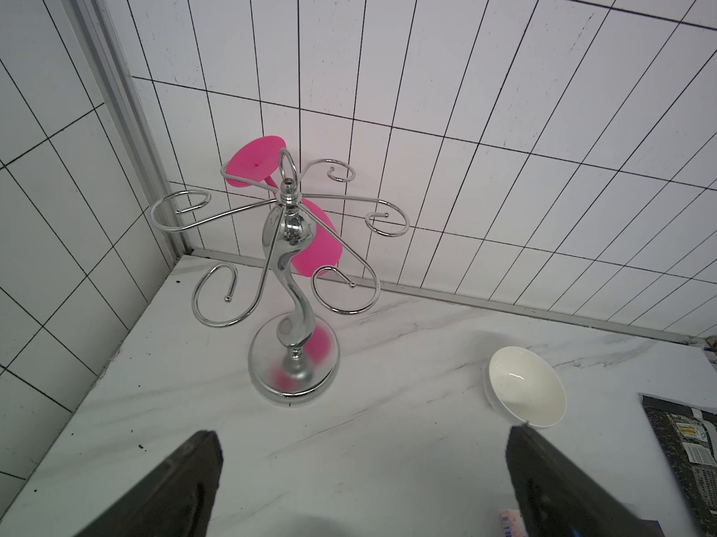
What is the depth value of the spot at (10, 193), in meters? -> 0.314 m
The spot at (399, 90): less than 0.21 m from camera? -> nope
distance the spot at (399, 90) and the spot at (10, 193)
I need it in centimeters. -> 46.1 cm
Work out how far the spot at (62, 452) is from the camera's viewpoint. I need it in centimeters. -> 37.1 cm
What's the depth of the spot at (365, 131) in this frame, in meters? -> 0.445 m
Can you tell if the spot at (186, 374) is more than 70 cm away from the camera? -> nope
